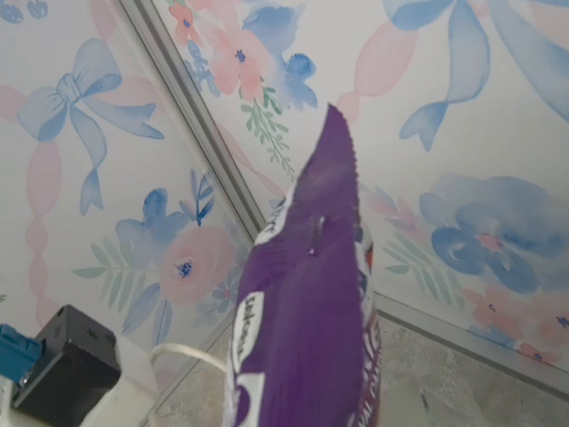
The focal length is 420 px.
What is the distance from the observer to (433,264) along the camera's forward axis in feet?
1.658

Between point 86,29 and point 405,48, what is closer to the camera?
point 405,48

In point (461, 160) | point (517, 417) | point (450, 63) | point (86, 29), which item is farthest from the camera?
point (86, 29)

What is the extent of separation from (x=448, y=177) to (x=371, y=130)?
85mm

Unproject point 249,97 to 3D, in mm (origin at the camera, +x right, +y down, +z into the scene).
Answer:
(-48, -136, 537)

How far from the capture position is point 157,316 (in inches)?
25.80

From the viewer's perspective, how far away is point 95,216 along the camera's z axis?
0.559m

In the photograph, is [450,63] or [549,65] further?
[450,63]

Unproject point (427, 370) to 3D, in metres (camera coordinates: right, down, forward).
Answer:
(0.162, 0.171, 0.499)

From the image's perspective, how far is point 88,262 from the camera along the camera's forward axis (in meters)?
0.561

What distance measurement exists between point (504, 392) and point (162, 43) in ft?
1.840

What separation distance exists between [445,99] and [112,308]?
0.501m

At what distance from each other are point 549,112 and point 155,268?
0.524 meters

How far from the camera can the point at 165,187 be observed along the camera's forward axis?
2.058 feet

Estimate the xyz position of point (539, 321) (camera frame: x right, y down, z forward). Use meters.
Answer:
(0.254, 0.103, 0.446)

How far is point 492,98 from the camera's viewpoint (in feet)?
1.110

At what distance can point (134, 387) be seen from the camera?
153 mm

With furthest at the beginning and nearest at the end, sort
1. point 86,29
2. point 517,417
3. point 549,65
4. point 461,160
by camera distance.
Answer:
point 86,29 > point 517,417 > point 461,160 > point 549,65

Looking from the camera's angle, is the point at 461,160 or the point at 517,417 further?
the point at 517,417

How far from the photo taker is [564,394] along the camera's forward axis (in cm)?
43.8

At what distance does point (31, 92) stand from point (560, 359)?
648 mm

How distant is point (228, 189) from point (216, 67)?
0.657ft

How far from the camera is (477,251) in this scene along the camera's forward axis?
17.57 inches
